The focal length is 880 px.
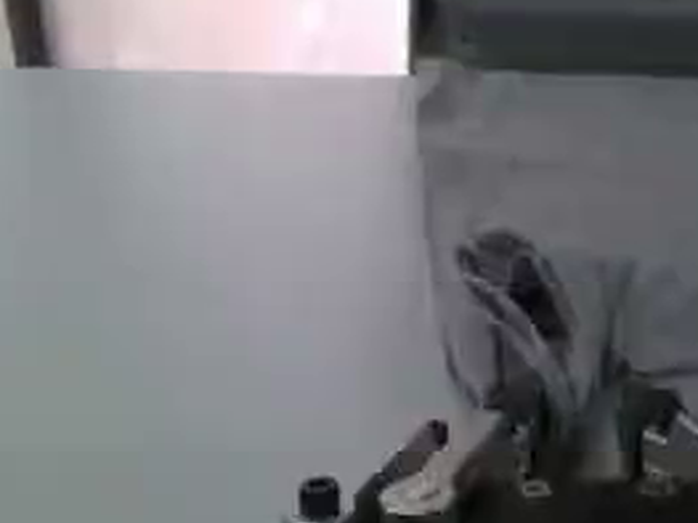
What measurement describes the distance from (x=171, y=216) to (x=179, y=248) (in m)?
0.03

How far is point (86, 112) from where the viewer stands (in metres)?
0.45

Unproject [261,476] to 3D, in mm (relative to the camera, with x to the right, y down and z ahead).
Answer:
(-20, 52, 229)

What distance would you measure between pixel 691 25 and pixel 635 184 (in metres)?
1.03

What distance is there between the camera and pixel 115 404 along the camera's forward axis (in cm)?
25.8

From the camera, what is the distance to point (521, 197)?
35.5cm

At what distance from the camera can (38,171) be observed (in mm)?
391

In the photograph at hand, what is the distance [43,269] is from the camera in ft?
1.06

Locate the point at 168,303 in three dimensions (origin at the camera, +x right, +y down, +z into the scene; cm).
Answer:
(-5.6, 1.3, 30.0)

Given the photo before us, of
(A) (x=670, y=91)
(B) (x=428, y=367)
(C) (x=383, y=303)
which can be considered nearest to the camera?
(B) (x=428, y=367)

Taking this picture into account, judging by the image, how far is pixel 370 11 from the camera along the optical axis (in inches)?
61.67

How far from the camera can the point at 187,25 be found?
164.1 centimetres

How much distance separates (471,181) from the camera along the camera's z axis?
1.204 ft

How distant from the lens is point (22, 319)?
295mm

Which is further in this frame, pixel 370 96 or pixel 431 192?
pixel 370 96

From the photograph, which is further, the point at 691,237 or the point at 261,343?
the point at 691,237

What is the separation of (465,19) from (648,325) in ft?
3.62

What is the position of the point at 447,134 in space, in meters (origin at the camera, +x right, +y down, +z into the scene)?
(0.047, -0.061, 0.414)

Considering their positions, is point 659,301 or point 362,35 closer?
point 659,301

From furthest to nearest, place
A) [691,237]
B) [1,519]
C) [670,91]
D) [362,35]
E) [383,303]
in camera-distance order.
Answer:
[362,35]
[670,91]
[691,237]
[383,303]
[1,519]

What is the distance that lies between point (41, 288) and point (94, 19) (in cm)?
146.5

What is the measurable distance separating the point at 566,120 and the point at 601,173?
0.06m

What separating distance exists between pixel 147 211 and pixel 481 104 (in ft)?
0.59
